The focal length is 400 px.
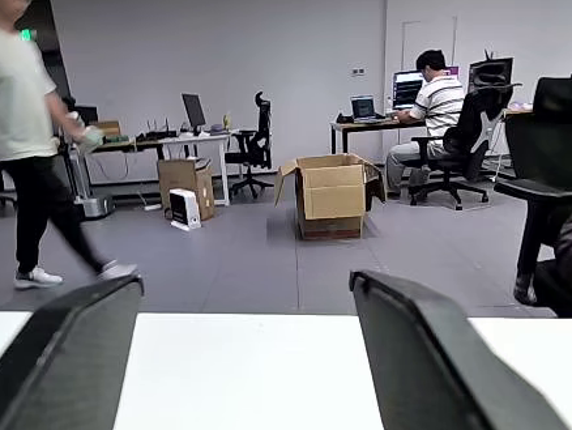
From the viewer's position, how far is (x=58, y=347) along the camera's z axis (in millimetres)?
61

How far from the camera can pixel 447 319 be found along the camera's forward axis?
0.227ft

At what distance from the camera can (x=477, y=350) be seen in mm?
63

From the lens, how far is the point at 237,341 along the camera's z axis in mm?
349

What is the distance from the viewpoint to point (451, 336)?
65 mm

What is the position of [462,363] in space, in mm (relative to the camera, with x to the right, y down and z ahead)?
(26, 22, 60)

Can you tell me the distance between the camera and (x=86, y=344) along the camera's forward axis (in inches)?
2.71

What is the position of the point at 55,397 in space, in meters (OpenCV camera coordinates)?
(-0.036, 0.028, 0.058)

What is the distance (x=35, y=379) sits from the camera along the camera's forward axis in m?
0.055

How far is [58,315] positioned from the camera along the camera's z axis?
6.7cm

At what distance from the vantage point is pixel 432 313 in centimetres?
7.0
